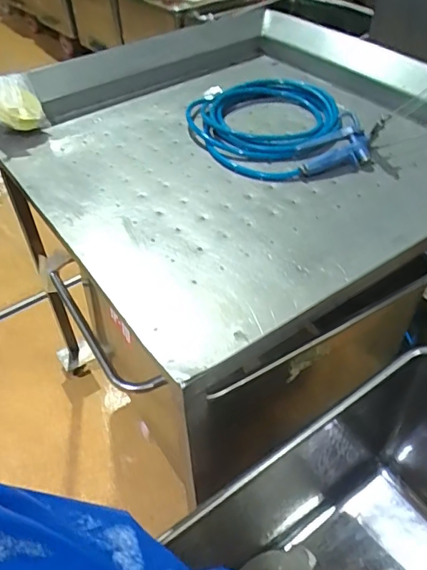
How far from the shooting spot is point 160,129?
43.11 inches

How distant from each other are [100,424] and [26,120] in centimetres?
95.8

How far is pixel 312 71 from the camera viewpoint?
1.427 metres

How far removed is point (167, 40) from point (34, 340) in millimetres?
1074

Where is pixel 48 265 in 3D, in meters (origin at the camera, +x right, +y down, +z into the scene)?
(-0.383, -0.045, 1.120)

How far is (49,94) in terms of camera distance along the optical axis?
42.56 inches

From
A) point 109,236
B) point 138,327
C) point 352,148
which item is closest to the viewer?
point 138,327

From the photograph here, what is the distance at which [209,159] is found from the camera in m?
0.997

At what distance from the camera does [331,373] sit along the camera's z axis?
3.901ft

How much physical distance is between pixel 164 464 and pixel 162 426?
105mm

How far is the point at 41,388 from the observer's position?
64.30 inches

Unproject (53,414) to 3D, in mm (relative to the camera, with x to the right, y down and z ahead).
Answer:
(-532, 430, 1602)

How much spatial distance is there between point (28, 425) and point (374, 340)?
1.136 meters

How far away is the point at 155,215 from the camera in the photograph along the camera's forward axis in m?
0.865

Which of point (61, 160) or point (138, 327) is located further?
point (61, 160)

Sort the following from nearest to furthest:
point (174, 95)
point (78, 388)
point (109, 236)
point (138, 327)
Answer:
point (138, 327) → point (109, 236) → point (174, 95) → point (78, 388)

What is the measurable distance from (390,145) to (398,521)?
890 mm

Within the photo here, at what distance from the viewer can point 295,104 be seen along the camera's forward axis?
3.771ft

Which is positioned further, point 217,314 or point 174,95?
point 174,95

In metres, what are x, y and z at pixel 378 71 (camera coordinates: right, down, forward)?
(0.476, -0.617, 1.412)

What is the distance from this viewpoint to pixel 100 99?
1.158 meters

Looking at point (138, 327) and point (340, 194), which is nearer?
point (138, 327)

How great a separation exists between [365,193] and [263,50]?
0.670 m
